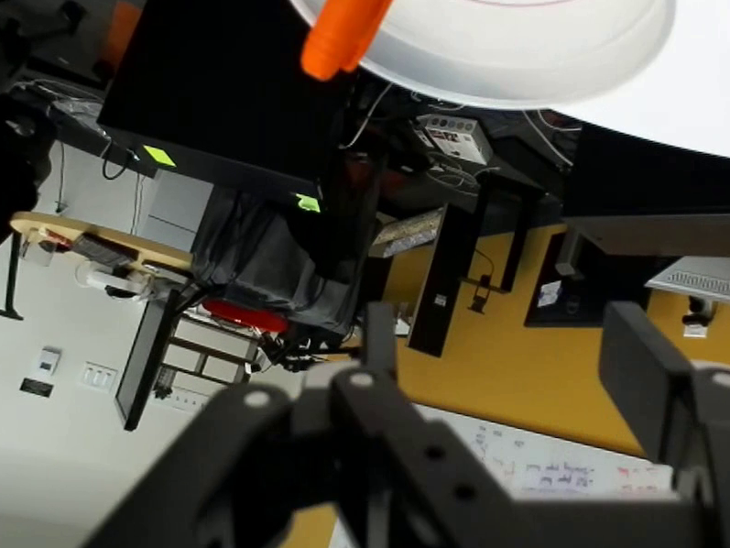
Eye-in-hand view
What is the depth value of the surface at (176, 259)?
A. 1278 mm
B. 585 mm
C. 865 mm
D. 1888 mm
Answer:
D
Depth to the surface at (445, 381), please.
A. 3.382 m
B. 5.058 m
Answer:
A
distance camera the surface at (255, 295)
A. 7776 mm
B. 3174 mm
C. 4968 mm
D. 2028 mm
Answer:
D
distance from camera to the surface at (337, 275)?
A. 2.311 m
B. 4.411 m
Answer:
A
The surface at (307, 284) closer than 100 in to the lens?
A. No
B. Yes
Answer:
B
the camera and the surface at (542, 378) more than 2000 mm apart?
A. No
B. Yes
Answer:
B
